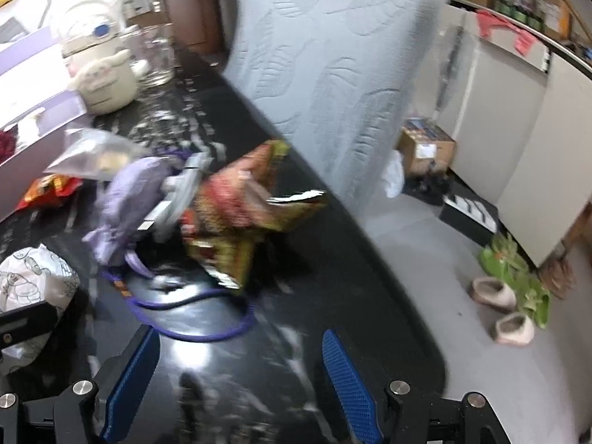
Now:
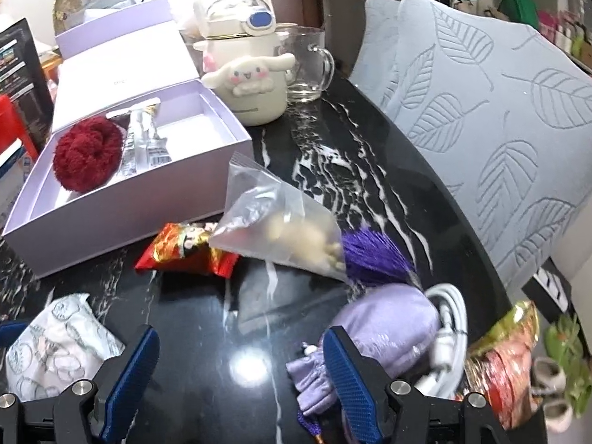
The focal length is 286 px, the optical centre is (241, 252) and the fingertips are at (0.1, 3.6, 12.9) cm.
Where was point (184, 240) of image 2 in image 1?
[42, 183]
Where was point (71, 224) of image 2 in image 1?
out of view
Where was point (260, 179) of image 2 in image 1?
[84, 133]
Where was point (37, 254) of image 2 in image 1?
out of view
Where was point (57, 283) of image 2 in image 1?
out of view
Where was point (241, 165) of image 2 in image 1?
[73, 129]
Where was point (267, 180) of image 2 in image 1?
[89, 133]
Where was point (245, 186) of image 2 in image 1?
[75, 140]
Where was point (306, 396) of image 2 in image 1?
[99, 251]
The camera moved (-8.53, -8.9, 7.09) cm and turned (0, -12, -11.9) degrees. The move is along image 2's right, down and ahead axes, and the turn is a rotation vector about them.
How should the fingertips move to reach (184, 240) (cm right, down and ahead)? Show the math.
Same point in image 1: (42, 183)
Lens distortion: too large to triangulate
Estimated depth ≈ 17.6 cm
Right of the camera = (x − centre x) × depth / focal length = (184 − 241) × 17.6 / 286 = -3.5 cm
Down from the camera = (y − centre y) × depth / focal length = (240 − 252) × 17.6 / 286 = -0.7 cm
From the fingertips = (right, down, depth) − fingertips = (-3.5, -0.7, 17.6) − (0.1, 3.6, 12.9) = (-3.6, -4.3, 4.7) cm
Is that point where the fingertips would close? no
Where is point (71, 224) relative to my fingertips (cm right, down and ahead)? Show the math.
Same point in image 1: out of view, so can't triangulate
Estimated depth ≈ 19.5 cm
Right of the camera ≈ -13.3 cm
Down from the camera ≈ -2.2 cm
From the fingertips = (right, down, depth) − fingertips = (-13.3, -2.2, 19.5) − (0.1, 3.6, 12.9) = (-13.4, -5.8, 6.6) cm
Is that point where the fingertips would close? no
